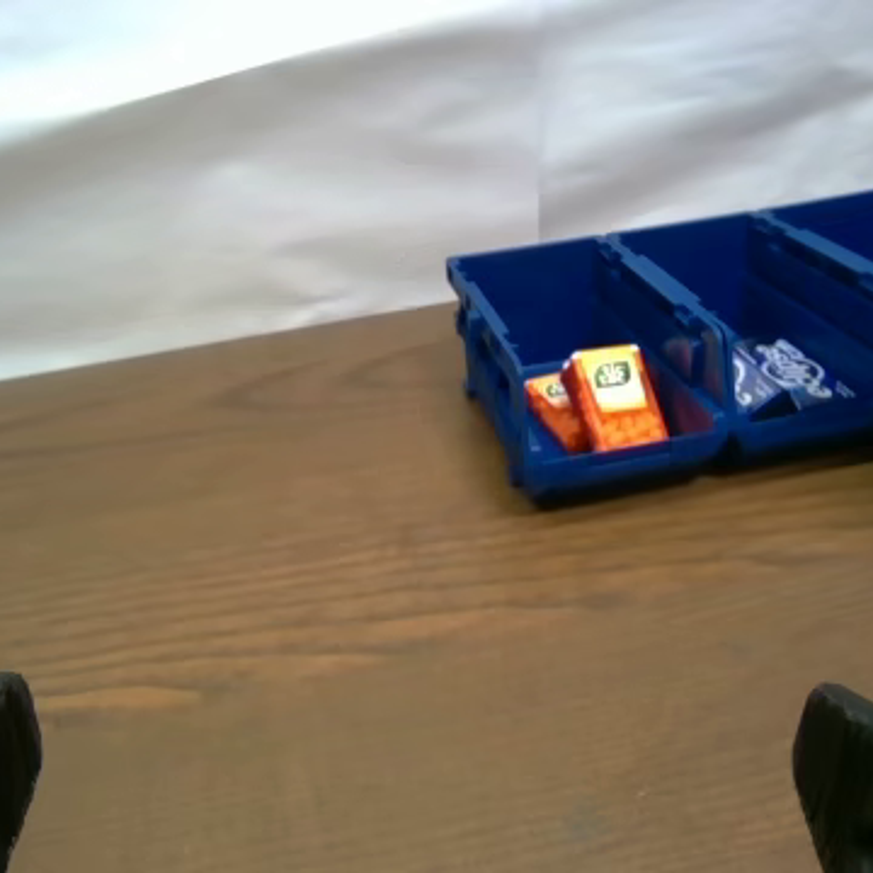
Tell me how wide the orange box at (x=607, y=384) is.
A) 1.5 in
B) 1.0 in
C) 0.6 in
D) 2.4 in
A)
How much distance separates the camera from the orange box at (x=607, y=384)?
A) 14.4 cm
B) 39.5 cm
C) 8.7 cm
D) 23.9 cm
B)
